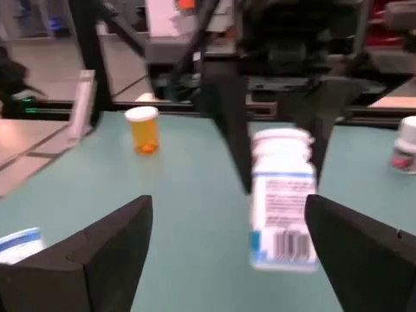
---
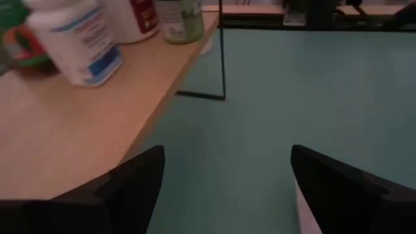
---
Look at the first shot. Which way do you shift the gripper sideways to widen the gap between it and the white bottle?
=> Left.
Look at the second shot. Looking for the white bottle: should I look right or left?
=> Left.
